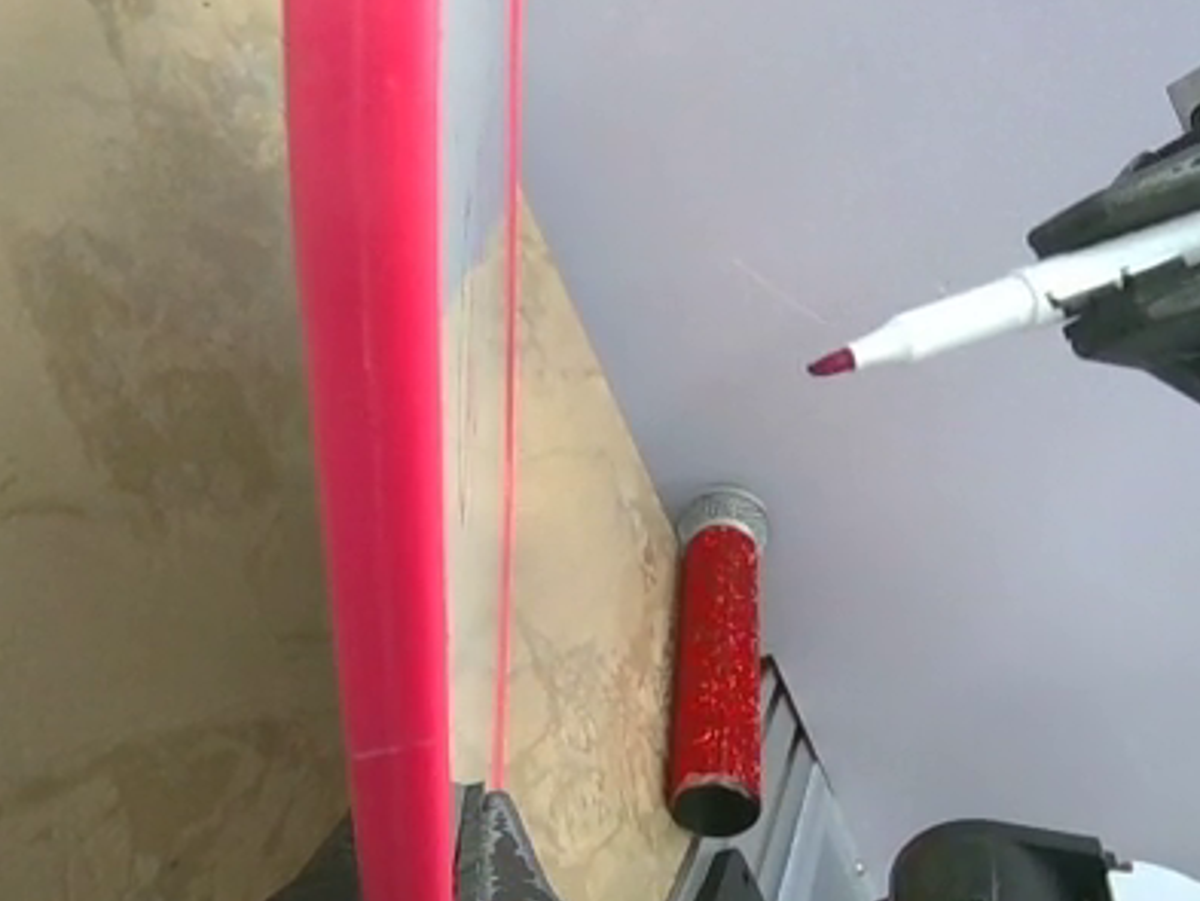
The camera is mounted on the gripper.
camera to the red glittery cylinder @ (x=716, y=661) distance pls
About 0.57 m

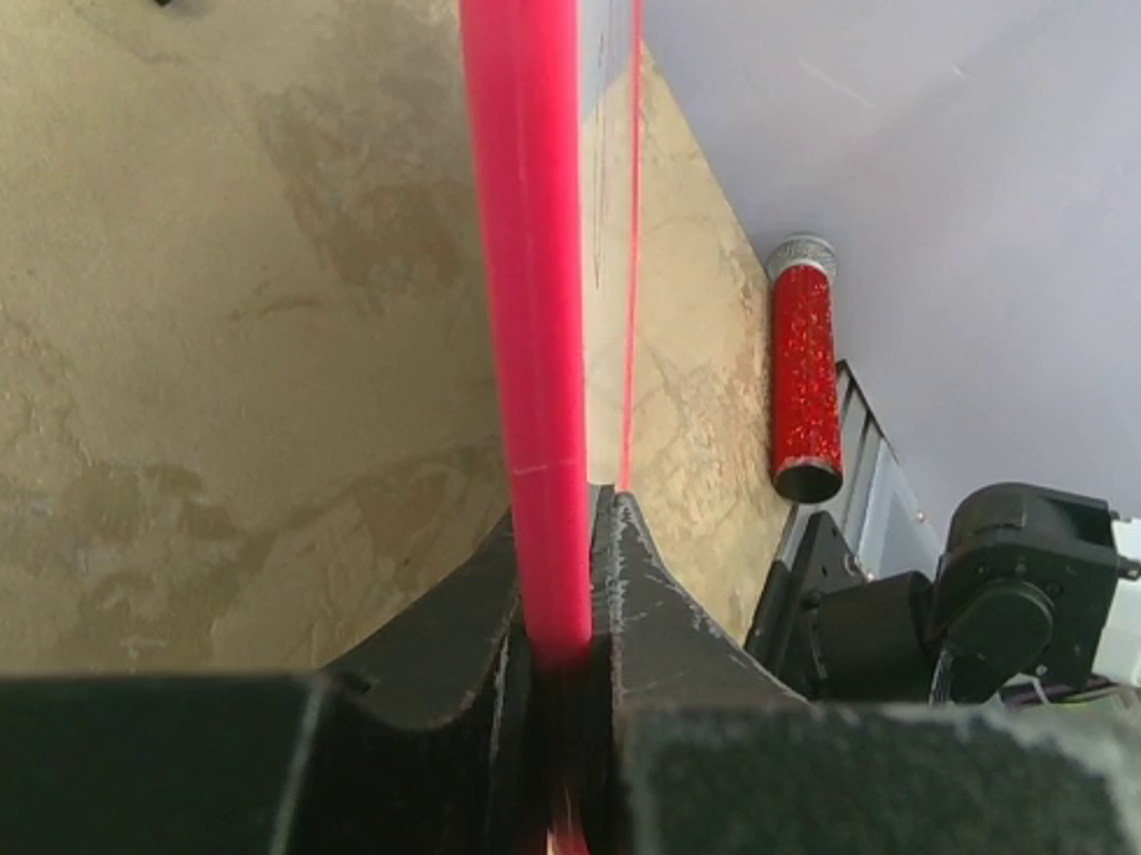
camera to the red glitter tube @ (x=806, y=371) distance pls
About 0.57 m

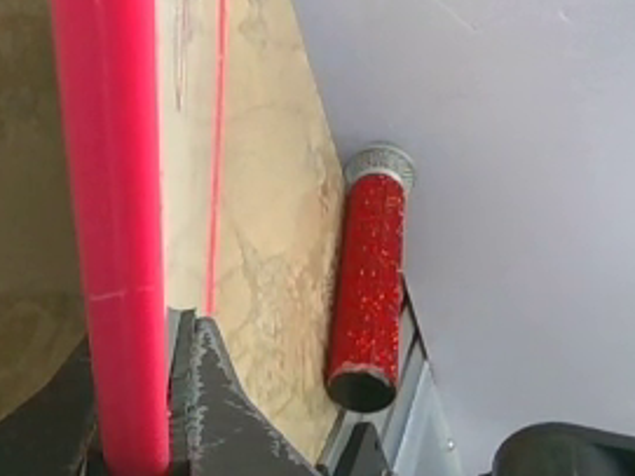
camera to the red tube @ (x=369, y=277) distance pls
About 0.57 m

